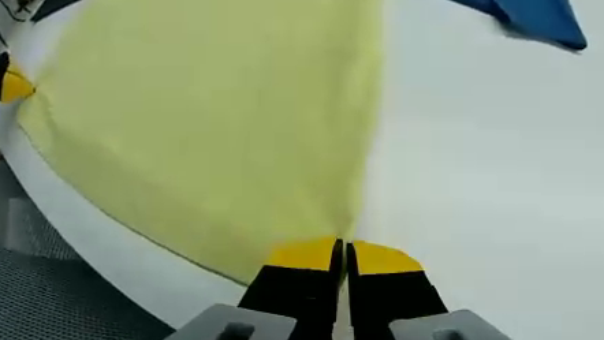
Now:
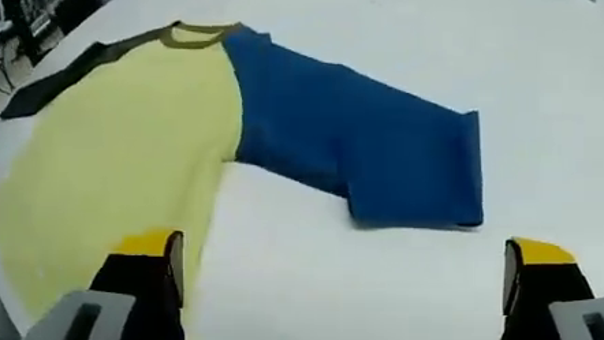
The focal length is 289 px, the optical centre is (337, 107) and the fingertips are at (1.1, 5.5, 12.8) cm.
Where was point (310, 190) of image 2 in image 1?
[463, 7]
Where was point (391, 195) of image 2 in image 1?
[526, 16]
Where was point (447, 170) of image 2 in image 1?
[553, 9]
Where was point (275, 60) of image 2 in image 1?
out of view
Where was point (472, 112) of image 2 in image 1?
out of view
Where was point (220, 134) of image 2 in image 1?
out of view
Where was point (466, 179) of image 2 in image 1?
[567, 18]
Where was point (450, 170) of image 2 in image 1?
[555, 10]
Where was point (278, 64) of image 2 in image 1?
out of view
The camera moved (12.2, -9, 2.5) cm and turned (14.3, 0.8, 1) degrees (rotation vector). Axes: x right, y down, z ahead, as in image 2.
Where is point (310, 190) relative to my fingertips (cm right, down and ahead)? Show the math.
Match in image 1: (463, 7)
Lens distortion: too large to triangulate
Depth by eye ≈ 20.6 cm
Right of the camera ≈ -1.9 cm
Down from the camera ≈ 6.1 cm
From the fingertips = (right, down, depth) - fingertips = (-1.9, 6.1, 20.6) - (1.1, 5.5, 12.8) = (-3.0, 0.6, 7.8) cm
If I closed now, would that point be between the fingertips? no
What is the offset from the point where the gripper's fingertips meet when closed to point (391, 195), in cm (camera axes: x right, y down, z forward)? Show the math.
Match in image 1: (526, 16)
Lens distortion: too large to triangulate
Depth by eye ≈ 19.3 cm
Right of the camera ≈ 3.8 cm
Down from the camera ≈ 6.2 cm
From the fingertips = (right, down, depth) - fingertips = (3.8, 6.2, 19.3) - (1.1, 5.5, 12.8) = (2.7, 0.7, 6.5) cm
If I closed now, would that point be between the fingertips? no
